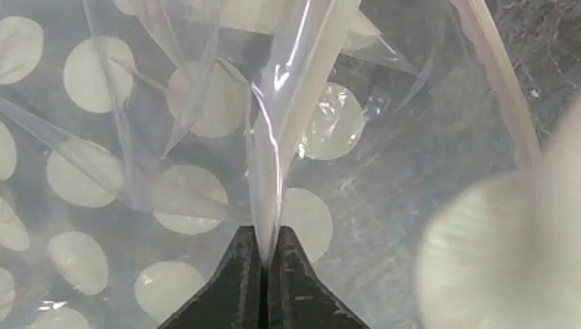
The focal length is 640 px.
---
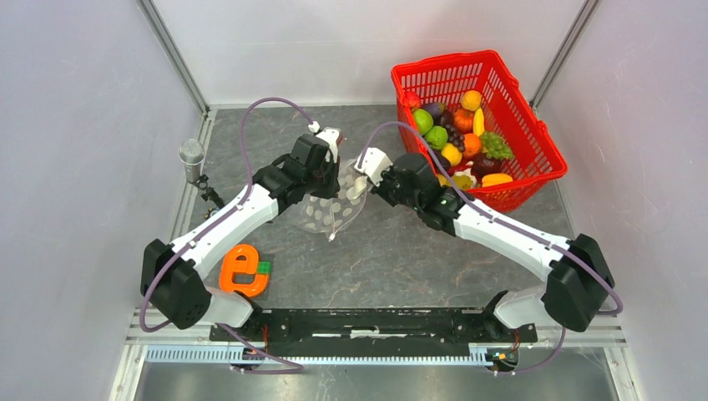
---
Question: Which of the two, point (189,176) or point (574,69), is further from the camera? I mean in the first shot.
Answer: The more distant is point (574,69).

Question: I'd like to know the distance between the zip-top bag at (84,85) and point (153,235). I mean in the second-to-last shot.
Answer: Roughly 77 millimeters.

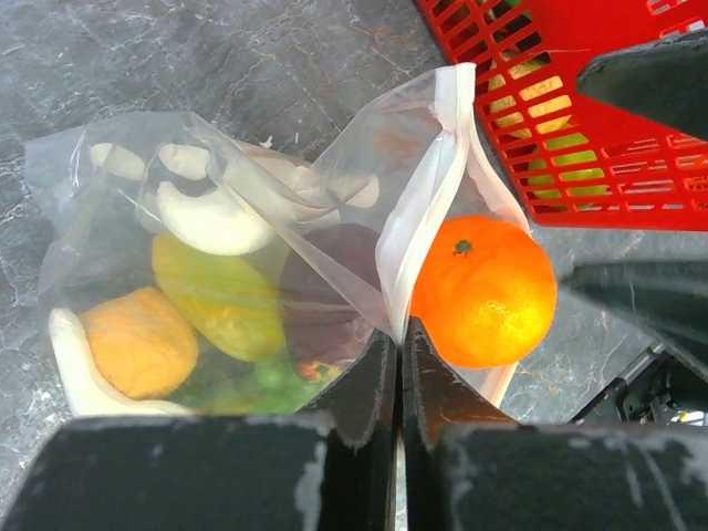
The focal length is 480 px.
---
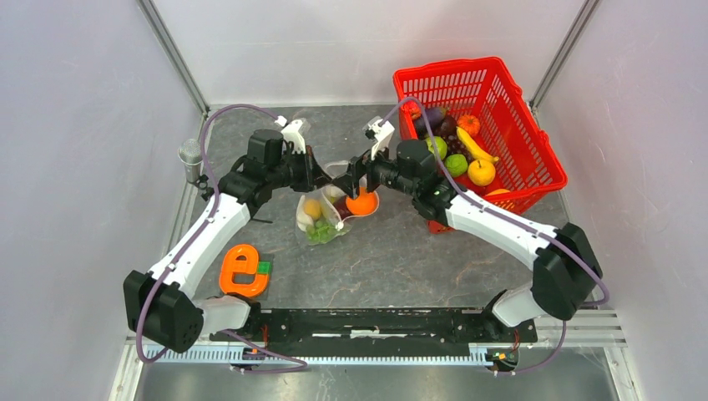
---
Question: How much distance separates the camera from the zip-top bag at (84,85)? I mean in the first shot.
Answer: The zip-top bag at (84,85) sits about 291 millimeters away.

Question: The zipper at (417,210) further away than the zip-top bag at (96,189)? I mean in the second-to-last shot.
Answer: No.

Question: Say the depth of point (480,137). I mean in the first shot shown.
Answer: I'd estimate 339 millimeters.

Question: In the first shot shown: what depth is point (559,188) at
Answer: Depth: 120 millimeters.

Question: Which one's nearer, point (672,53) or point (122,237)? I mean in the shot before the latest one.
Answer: That would be point (672,53).

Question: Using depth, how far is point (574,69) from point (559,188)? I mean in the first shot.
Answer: It's about 257 millimeters.

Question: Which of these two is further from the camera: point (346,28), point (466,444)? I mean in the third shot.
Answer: Point (346,28) is the farther one.

